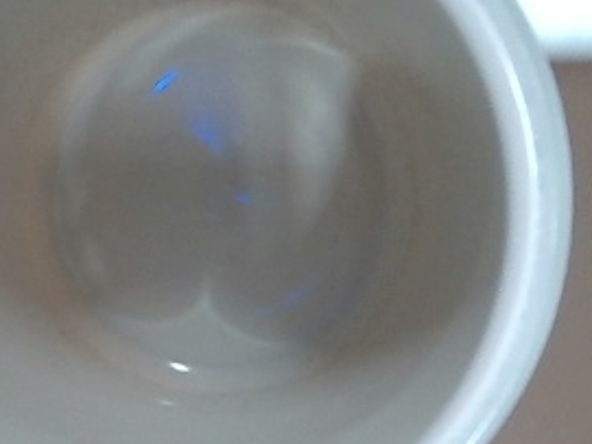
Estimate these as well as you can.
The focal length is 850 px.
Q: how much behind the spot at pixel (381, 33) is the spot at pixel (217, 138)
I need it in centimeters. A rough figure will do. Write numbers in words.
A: three centimetres
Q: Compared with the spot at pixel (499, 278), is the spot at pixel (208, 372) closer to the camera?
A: no
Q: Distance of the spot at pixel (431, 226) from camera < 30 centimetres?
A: yes
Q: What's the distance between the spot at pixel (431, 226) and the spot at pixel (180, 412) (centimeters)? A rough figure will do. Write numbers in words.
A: six centimetres
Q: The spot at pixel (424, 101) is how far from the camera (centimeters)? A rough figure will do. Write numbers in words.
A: seventeen centimetres
